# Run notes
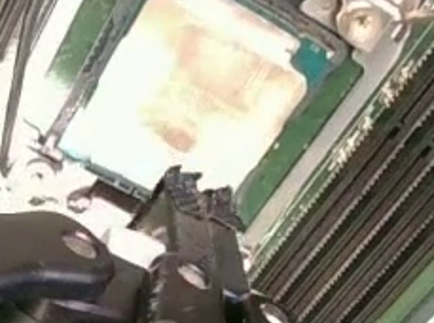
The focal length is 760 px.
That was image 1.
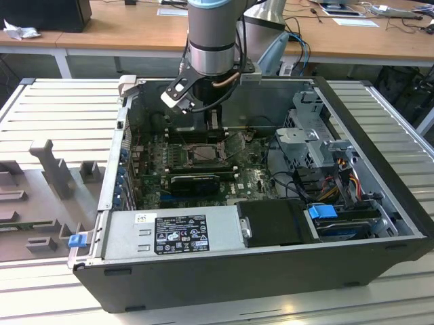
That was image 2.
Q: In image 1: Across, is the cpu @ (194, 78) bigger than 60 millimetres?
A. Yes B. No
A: B
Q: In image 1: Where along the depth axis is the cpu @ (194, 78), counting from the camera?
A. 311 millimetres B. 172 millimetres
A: B
